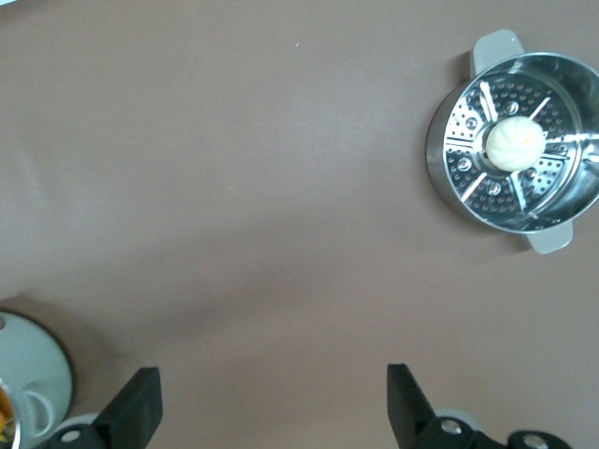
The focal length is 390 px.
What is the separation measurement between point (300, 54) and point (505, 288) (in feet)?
1.609

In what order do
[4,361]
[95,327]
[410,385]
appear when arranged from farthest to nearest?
[95,327] → [4,361] → [410,385]

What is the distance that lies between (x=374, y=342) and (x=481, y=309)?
0.603 ft

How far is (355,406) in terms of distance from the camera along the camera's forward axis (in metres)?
0.656

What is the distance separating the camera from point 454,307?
62.5 cm

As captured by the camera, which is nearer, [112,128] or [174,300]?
[112,128]

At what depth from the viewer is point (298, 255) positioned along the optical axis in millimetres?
619

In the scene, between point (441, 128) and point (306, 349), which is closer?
point (441, 128)

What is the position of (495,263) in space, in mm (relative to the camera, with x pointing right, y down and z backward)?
(315, 63, -612)

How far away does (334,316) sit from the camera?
0.632m

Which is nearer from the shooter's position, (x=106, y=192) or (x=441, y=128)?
(x=441, y=128)

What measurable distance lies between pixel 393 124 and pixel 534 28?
0.243 meters

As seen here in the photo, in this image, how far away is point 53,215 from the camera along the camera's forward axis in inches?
24.47

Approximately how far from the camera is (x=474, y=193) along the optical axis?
0.601 meters

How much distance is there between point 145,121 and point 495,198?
0.558m

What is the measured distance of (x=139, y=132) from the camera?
1.961ft

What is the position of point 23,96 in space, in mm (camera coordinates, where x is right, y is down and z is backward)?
(-427, -197, -595)

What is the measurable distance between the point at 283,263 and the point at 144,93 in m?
0.339

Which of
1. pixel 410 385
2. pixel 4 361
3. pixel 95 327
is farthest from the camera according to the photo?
pixel 95 327

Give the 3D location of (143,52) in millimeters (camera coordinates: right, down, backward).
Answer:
(-235, -259, -580)

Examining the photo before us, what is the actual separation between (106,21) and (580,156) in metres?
0.739

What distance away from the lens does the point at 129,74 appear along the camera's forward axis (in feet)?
1.920

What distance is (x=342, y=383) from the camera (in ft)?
2.133
